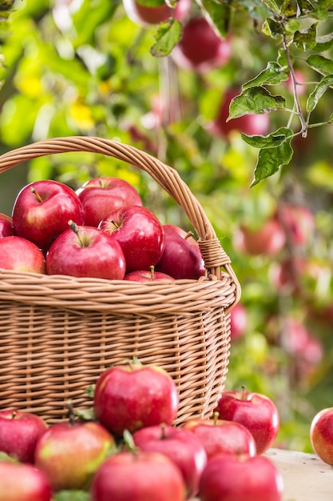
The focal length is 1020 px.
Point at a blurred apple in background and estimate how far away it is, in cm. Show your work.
Position in the image: (201, 47)
Endpoints: (178, 42), (231, 52)
Apparent size = sqrt((231 - 178)^2 + (52 - 42)^2) = 54 px
Physical size ≈ 8.1 cm
Distance = focal length * physical size / apparent size = 1020 * 8.1 / 54 = 153.0 cm
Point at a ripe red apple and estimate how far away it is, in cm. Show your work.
Position in the image: (135, 397)
Endpoints: (93, 401), (177, 394)
Apparent size = sqrt((177 - 93)^2 + (401 - 394)^2) = 84 px
Physical size ≈ 6.6 cm
Distance = focal length * physical size / apparent size = 1020 * 6.6 / 84 = 80.1 cm
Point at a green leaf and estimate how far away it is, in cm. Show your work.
Position in the image: (273, 158)
Endpoints: (251, 186), (292, 131)
Apparent size = sqrt((292 - 251)^2 + (186 - 131)^2) = 69 px
Physical size ≈ 6.1 cm
Distance = focal length * physical size / apparent size = 1020 * 6.1 / 69 = 90.2 cm
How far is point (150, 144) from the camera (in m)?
1.592
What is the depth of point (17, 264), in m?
0.903
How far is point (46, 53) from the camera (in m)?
1.562
